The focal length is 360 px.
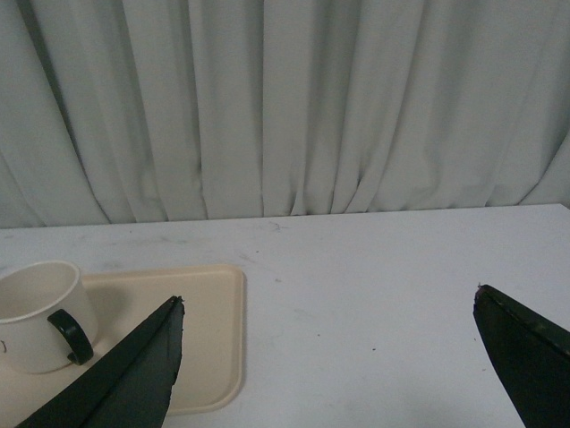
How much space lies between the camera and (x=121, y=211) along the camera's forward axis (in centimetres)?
62.9

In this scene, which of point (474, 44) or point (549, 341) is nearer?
point (549, 341)

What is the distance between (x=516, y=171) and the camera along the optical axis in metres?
0.618

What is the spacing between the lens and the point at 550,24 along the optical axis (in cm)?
47.5

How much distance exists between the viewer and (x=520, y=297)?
0.464 m

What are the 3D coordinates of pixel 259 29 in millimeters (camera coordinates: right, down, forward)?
(-34, -243, 471)

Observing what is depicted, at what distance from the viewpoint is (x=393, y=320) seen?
43.6cm

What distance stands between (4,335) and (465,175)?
0.669 m

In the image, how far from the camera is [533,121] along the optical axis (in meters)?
0.561

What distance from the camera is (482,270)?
1.678 feet

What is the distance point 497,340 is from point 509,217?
65.4 centimetres

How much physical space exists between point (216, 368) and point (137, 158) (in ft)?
1.153

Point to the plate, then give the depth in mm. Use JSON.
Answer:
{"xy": [208, 330], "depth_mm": 424}

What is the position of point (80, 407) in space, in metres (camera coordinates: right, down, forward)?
(-0.038, 0.036, 0.066)

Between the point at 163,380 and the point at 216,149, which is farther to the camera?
the point at 216,149

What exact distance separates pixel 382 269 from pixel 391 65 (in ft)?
0.939

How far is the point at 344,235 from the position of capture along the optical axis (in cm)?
59.6

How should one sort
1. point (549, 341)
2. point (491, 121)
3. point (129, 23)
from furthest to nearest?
1. point (491, 121)
2. point (129, 23)
3. point (549, 341)

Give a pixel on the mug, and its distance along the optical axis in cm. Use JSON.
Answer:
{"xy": [38, 313], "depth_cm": 33.6}
